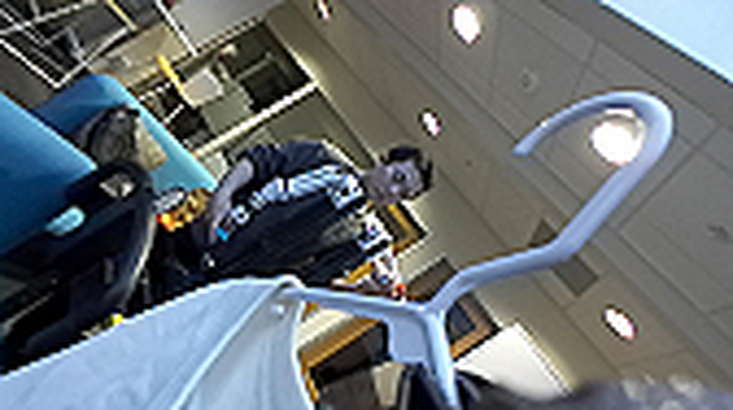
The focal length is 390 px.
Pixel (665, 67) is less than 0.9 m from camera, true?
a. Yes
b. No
b
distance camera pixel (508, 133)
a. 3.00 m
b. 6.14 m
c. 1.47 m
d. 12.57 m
a
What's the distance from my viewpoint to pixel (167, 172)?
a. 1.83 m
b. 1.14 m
a
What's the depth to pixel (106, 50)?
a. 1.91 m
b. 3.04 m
b
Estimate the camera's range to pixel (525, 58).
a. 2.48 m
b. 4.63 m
a
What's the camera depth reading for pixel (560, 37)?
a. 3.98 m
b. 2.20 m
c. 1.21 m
b
